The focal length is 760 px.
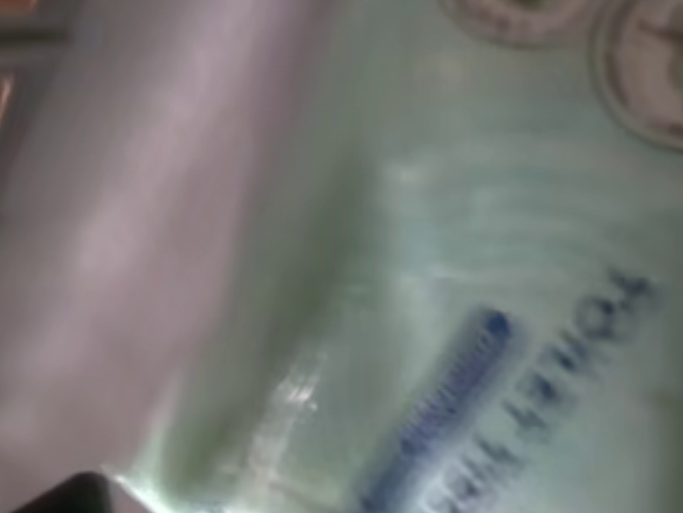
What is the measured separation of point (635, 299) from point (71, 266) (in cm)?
9.6

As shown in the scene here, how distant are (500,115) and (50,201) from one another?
7.6 cm

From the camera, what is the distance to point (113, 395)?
0.474 feet

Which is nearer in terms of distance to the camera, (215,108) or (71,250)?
(215,108)

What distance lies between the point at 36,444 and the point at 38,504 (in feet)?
0.275

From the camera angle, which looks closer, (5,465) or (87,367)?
(87,367)

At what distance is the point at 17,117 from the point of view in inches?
4.01

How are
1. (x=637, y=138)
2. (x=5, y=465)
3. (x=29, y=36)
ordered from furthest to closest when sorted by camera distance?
1. (x=5, y=465)
2. (x=29, y=36)
3. (x=637, y=138)

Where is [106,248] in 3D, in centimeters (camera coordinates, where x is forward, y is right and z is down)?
(12.6, -3.8, -0.1)

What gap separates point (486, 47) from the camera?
7.1cm

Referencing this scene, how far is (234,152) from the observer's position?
10.7cm

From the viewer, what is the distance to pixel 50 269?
0.428 feet

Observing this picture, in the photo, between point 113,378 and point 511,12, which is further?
point 113,378

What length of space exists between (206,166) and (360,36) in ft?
0.112

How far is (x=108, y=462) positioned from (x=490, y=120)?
0.116 metres

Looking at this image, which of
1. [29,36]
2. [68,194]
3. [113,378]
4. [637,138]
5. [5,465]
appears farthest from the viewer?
[5,465]

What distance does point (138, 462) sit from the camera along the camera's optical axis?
5.85 inches

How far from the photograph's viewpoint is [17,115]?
0.333ft

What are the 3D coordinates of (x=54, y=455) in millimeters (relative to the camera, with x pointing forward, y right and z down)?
(163, -59, 42)

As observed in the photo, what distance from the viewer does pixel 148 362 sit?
0.444ft

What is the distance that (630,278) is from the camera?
0.220 ft

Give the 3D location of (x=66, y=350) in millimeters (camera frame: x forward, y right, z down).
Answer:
(145, -50, 17)

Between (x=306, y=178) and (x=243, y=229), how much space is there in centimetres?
1.7
